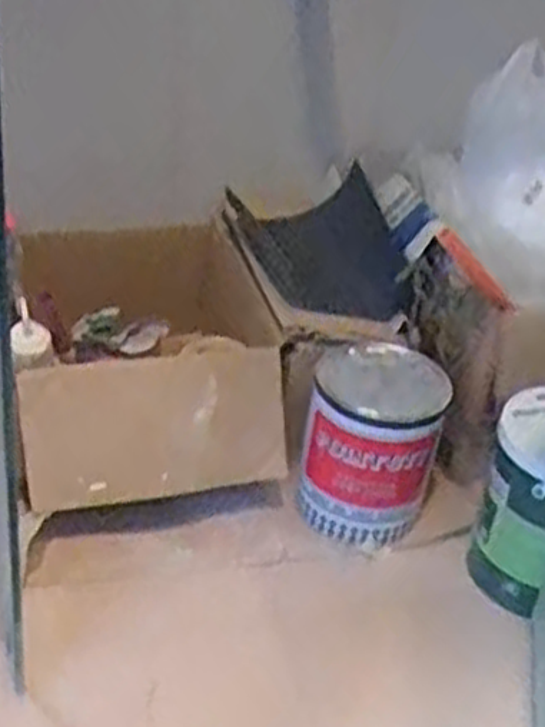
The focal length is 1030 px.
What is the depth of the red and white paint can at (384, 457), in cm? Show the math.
Edges: (393, 343), (344, 542)
Real span ≈ 26.2 cm
Span in pixels = √((393 - 344)² + (542 - 343)²) = 205 px
Depth = focal length × real span / span in pixels = 1030 × 26.2 / 205 = 131.6 cm
